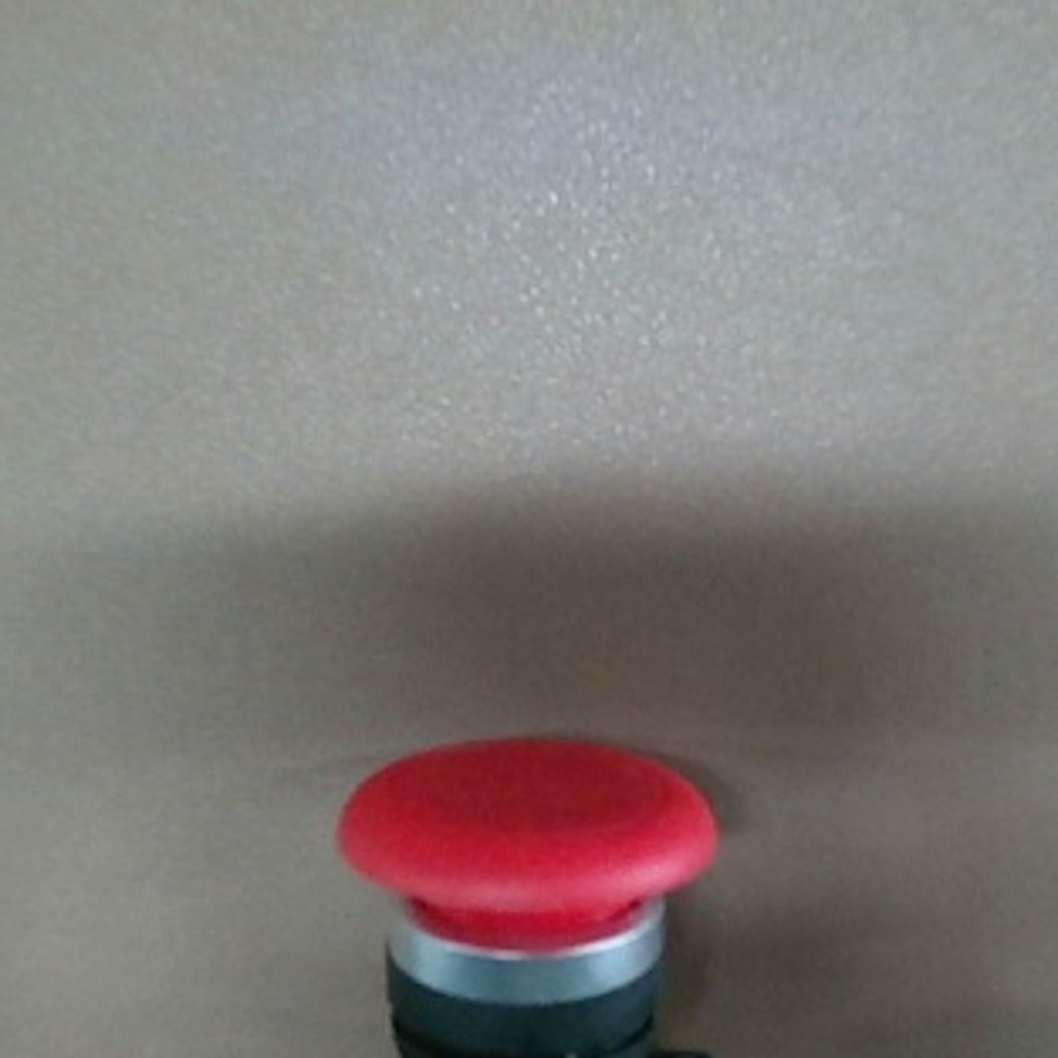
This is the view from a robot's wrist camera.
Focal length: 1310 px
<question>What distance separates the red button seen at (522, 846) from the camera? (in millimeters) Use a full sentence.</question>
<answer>The distance between the lens and the red button seen at (522, 846) is 133 mm.</answer>
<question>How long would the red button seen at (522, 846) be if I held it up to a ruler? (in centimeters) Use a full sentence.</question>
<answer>The real-world length of the red button seen at (522, 846) comes to approximately 3.9 cm.</answer>
